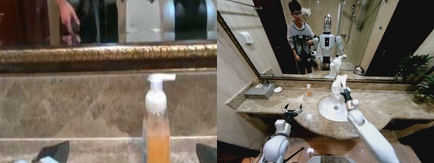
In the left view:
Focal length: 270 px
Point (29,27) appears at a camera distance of 163.4 cm.
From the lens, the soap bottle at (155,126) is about 41.6 cm away.
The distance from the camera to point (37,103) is 53.2 cm.
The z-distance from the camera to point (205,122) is 50.4 cm.
